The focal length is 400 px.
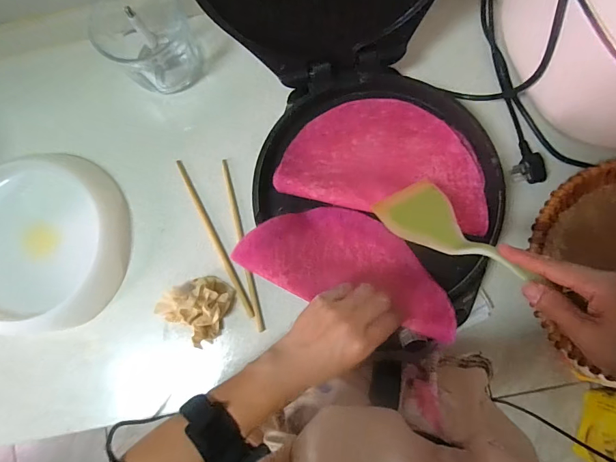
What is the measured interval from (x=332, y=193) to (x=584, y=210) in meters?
0.323

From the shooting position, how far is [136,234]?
54.6cm

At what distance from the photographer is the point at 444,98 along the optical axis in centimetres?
48.8

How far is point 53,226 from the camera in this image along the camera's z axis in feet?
1.823

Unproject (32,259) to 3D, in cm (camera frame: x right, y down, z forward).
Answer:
(-37.7, 3.9, 54.0)

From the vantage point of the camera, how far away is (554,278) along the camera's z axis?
31.4 cm

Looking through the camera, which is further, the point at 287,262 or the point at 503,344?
the point at 503,344

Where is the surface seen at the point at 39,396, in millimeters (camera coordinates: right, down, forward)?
(-351, 217, 517)

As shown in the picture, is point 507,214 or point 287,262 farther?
point 507,214

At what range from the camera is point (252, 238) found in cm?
45.7

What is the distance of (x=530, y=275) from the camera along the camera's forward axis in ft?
1.090

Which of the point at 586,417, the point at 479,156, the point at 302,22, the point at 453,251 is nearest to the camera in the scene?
the point at 453,251

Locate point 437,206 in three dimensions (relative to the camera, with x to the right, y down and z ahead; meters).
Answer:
(0.135, -0.025, 0.411)

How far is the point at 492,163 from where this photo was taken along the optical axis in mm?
467

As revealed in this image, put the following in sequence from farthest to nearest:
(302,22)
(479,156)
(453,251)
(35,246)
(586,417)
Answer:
(586,417) → (35,246) → (479,156) → (302,22) → (453,251)

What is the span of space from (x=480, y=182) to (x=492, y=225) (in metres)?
0.055

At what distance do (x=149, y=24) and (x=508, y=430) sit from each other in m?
0.656

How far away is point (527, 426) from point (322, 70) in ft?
4.109

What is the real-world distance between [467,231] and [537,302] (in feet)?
0.500

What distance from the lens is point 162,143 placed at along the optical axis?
55.5cm

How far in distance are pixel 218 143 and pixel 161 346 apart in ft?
0.937

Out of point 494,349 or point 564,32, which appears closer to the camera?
point 564,32

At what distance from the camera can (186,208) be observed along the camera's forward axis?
54.4 centimetres
